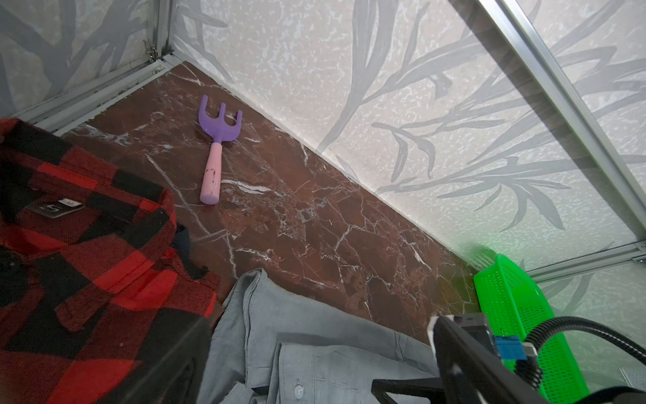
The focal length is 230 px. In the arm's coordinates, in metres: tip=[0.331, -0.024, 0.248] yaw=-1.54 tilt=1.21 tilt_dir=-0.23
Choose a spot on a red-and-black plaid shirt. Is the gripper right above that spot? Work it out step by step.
Red-and-black plaid shirt: at (80, 265)
Going straight down, the gripper lands at: (198, 369)
Gap right in the image ~ -0.119 m
Gap up in the image ~ 0.056 m
Image right, in the arm's axes = (cos(yaw), sin(yaw)) = (cos(-1.54), sin(-1.54)) = (0.031, -1.000)
Image up, in the arm's axes = (-sin(yaw), cos(yaw)) = (1.000, 0.031)
Move = gap right * image right + gap up * image up = -0.119 * (0.031, -1.000) + 0.056 * (1.000, 0.031) = (0.052, 0.121) m
Target = tip + move = (0.331, -0.024) + (0.052, 0.121) = (0.383, 0.097) m
Length of the move = sqrt(0.052**2 + 0.121**2) = 0.132 m
Lined up (within 0.02 m)? 0.132 >= 0.02, so no
